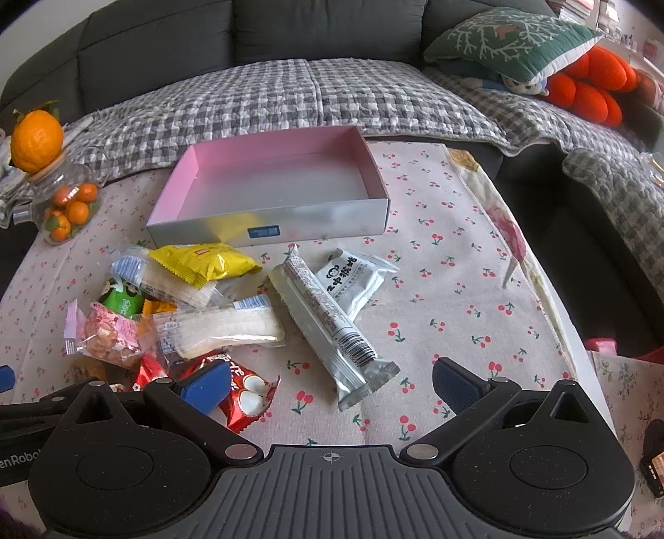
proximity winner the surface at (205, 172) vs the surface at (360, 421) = surface at (360, 421)
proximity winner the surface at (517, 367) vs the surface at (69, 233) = surface at (517, 367)
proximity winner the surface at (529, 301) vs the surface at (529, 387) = surface at (529, 387)
